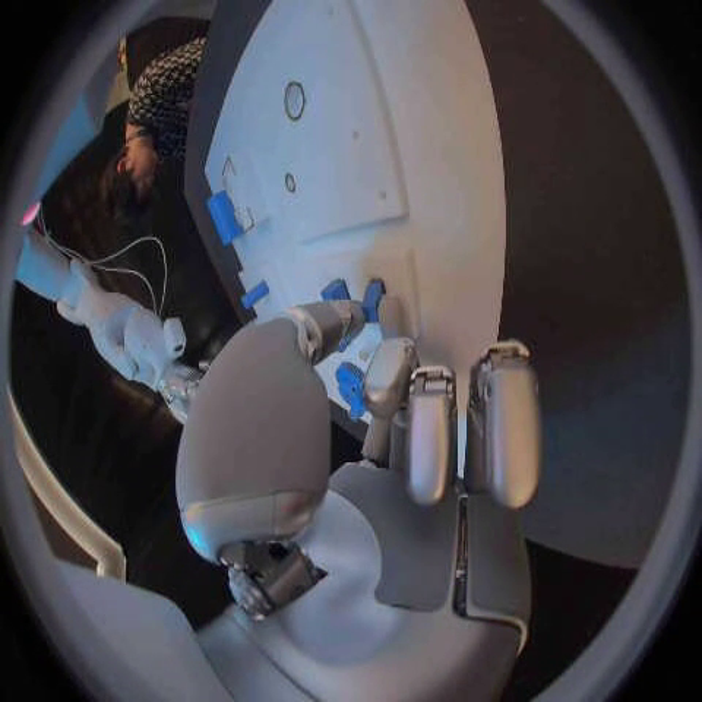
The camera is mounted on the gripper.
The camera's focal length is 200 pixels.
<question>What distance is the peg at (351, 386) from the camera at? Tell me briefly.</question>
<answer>The z-distance from the camera to the peg at (351, 386) is 225 millimeters.</answer>
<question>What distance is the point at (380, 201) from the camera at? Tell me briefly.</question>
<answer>The z-distance from the camera to the point at (380, 201) is 97 millimeters.</answer>
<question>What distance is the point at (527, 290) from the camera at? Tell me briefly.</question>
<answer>The z-distance from the camera to the point at (527, 290) is 77 millimeters.</answer>
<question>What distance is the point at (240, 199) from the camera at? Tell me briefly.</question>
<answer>The z-distance from the camera to the point at (240, 199) is 169 millimeters.</answer>
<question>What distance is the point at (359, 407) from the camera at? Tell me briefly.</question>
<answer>The z-distance from the camera to the point at (359, 407) is 235 millimeters.</answer>
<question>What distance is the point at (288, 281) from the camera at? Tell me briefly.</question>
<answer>The z-distance from the camera to the point at (288, 281) is 216 millimeters.</answer>
